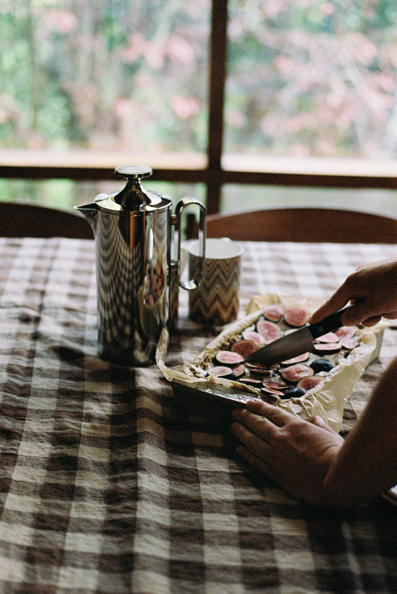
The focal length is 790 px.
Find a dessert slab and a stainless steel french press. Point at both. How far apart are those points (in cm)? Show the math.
Dessert slab: at (240, 393), depth ≈ 92.0 cm
Stainless steel french press: at (137, 266), depth ≈ 97.3 cm
Offset across the image ≈ 19.4 cm
Depth offset = 97.3 - 92.0 = 5.3 cm
Straight-line distance = √(offset across the image² + depth offset²) = √(19.4² + 5.3²) = 20.1 cm
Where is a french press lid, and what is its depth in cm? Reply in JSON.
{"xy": [132, 192], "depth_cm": 95.7}
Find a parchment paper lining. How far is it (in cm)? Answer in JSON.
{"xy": [314, 397], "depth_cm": 91.7}
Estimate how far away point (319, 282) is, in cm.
128.3
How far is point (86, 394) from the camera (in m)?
0.973
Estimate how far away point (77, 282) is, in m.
1.257
